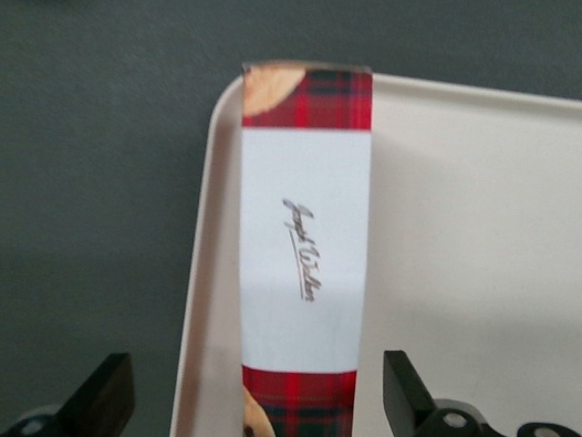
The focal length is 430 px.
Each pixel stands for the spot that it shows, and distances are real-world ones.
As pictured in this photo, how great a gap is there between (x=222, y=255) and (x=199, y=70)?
90 mm

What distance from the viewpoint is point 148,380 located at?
216mm

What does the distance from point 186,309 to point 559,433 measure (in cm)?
16.4

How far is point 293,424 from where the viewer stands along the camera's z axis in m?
0.13

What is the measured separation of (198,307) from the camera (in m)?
0.21

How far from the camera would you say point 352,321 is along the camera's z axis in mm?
128

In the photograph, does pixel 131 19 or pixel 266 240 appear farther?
pixel 131 19

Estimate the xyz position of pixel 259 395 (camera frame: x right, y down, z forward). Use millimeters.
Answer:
(-10, 55, 133)

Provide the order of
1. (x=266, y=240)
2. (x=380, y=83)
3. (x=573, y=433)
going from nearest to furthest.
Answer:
1. (x=573, y=433)
2. (x=266, y=240)
3. (x=380, y=83)

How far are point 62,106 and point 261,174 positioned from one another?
0.14 meters

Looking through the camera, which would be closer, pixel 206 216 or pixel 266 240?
pixel 266 240

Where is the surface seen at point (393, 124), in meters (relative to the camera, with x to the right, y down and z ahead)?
(0.049, -0.045, 0.207)

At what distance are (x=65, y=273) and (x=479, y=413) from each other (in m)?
0.22

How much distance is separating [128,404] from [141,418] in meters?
0.09

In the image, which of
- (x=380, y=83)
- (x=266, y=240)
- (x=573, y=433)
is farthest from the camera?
(x=380, y=83)

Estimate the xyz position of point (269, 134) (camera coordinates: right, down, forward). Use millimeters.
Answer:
(-6, -24, 123)

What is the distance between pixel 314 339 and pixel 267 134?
0.06 meters

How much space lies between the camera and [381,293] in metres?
0.21

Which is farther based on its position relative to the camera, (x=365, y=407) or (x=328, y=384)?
(x=365, y=407)

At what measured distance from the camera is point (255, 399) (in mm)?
134

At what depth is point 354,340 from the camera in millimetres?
129

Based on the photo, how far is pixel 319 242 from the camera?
4.94 inches

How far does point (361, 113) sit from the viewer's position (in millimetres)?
122
